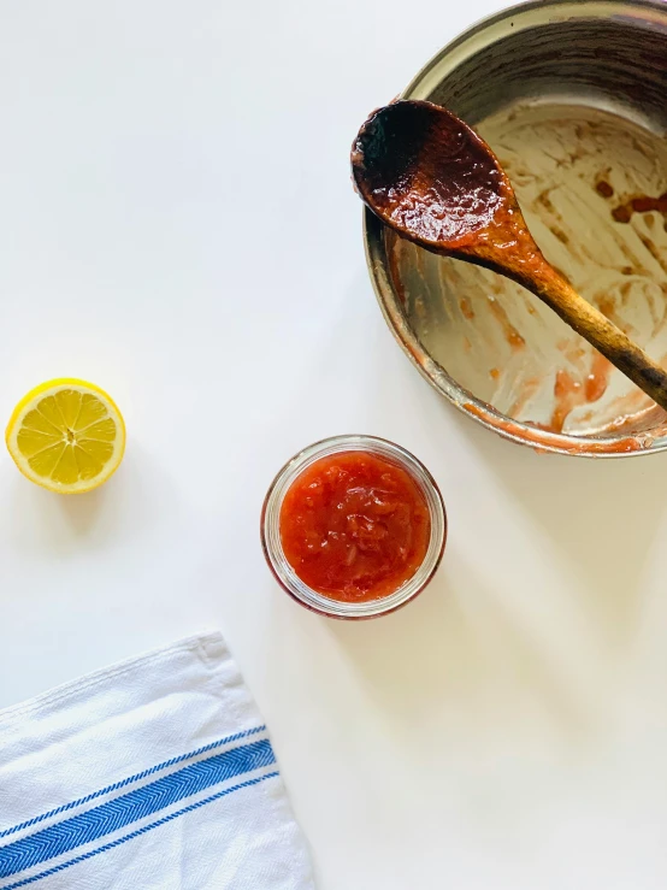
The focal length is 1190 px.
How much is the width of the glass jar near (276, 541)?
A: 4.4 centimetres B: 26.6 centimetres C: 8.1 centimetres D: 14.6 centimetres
C

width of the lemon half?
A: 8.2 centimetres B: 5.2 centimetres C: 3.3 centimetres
B

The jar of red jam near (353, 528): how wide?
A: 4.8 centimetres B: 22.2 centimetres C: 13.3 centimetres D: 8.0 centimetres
D

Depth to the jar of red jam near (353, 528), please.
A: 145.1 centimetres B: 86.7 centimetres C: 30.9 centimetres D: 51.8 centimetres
D

